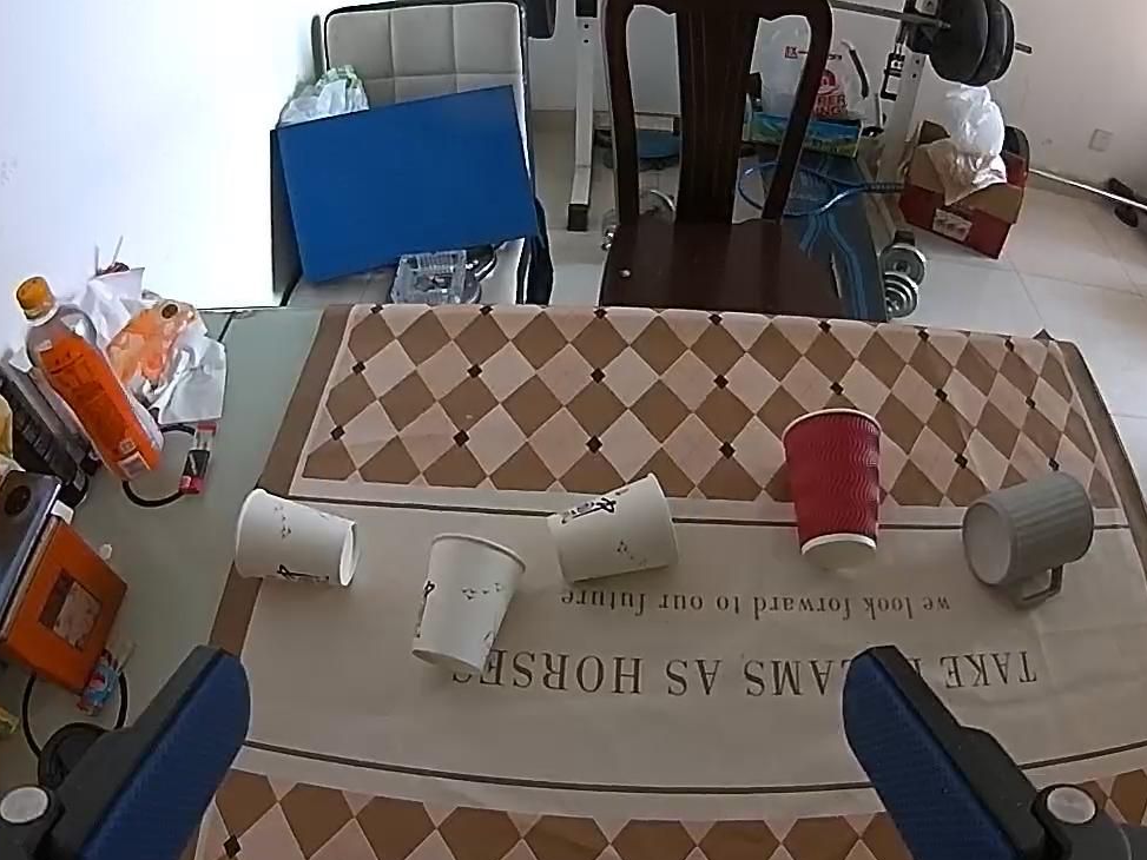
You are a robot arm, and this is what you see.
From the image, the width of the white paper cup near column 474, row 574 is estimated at 6.2 centimeters.
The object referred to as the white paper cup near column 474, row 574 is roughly 9.5 centimeters long.
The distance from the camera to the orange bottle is 51.6 centimeters.
